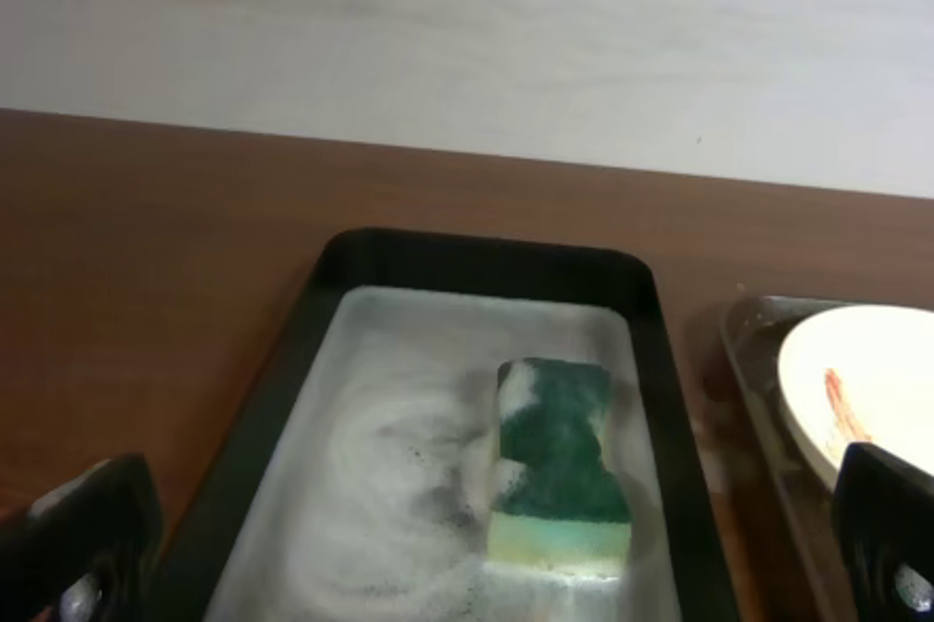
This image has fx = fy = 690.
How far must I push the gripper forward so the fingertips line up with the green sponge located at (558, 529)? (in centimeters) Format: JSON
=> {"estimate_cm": 11.1}
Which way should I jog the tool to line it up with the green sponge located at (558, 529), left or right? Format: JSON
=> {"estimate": "right"}
